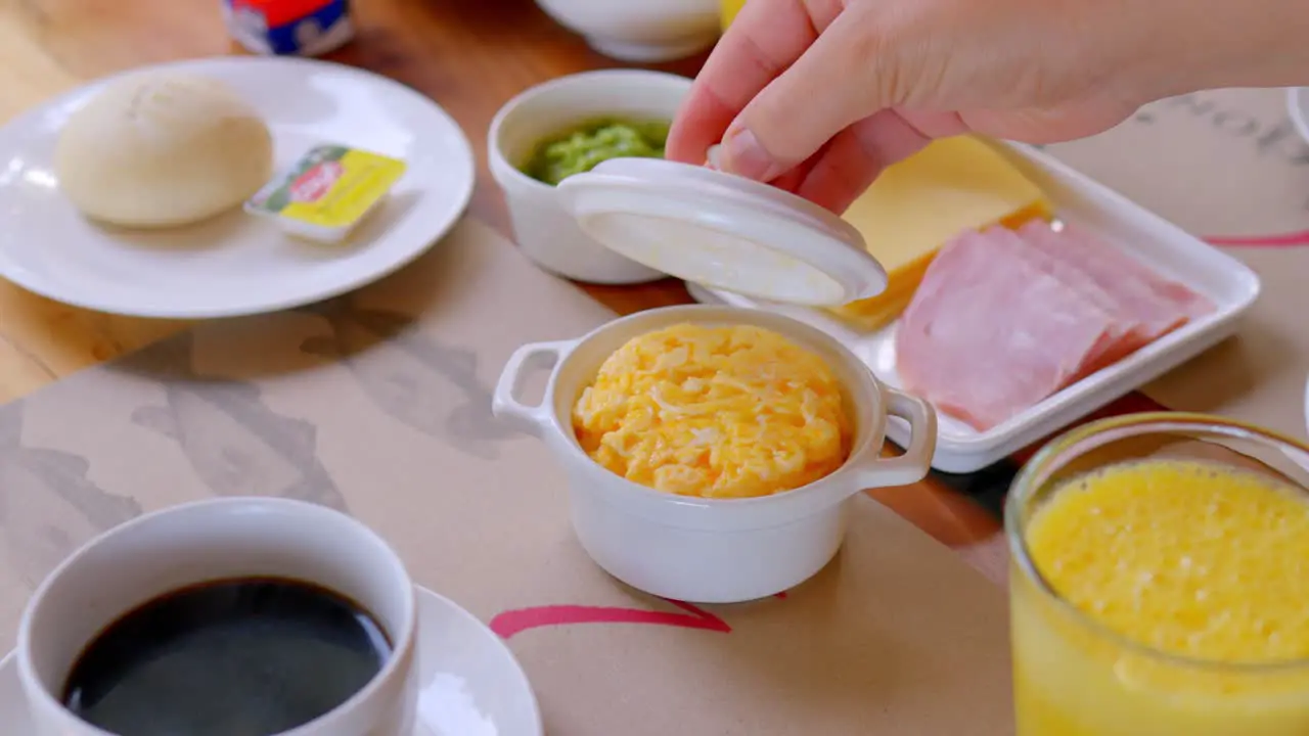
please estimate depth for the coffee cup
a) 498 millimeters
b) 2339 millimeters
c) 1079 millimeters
a
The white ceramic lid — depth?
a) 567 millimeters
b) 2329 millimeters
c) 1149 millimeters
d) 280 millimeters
a
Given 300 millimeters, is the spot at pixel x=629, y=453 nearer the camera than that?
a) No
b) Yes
a
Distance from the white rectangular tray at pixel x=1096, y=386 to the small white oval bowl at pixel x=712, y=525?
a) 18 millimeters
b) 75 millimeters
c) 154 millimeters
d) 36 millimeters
c
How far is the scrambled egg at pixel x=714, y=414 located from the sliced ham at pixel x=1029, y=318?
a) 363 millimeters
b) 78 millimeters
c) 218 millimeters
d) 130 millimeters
d
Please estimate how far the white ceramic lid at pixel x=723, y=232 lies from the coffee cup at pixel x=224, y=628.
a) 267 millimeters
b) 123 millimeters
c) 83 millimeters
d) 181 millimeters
d
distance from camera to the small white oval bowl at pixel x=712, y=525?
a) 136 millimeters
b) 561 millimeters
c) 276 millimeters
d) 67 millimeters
b
